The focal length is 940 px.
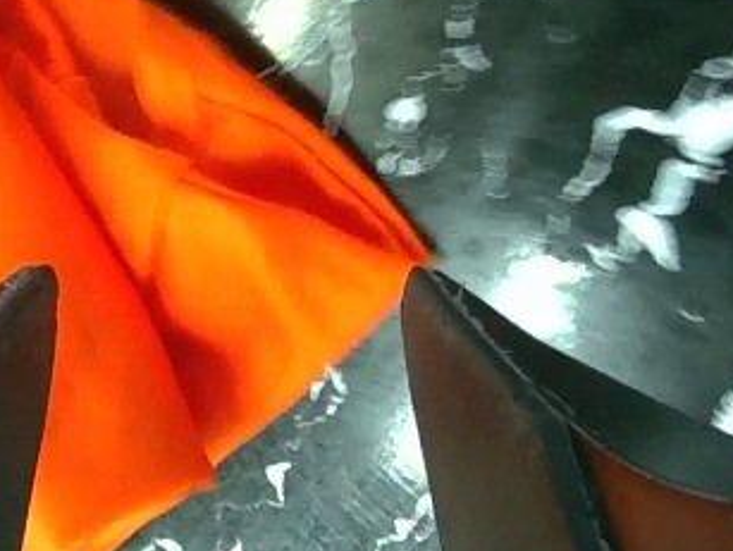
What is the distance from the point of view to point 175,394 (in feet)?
0.738

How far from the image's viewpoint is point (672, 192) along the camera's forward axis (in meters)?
0.199

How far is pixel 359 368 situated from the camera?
0.777ft

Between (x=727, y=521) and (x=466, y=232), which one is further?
(x=466, y=232)

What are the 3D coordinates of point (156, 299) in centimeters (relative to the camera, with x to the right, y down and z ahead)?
(-5.1, 0.6, 22.6)

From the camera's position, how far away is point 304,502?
0.836 feet

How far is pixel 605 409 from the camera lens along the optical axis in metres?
0.095

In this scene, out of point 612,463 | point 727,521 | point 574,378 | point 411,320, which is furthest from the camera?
point 411,320

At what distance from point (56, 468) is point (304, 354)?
0.063m

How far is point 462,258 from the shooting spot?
0.219 metres

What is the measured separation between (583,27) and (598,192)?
0.113 ft

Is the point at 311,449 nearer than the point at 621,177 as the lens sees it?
No

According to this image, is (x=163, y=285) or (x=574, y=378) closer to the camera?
(x=574, y=378)

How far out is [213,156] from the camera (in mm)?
222

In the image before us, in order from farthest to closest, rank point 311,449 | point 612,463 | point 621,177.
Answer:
1. point 311,449
2. point 621,177
3. point 612,463

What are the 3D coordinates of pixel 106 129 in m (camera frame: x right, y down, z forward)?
(-0.063, -0.035, 0.219)

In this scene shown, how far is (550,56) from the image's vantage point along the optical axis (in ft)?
0.650

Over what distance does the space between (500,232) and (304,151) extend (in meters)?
0.048

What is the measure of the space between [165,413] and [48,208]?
56mm

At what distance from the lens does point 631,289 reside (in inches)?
8.18

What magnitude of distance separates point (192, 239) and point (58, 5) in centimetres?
7.2

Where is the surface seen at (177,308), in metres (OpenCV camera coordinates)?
(-0.046, 0.008, 0.225)
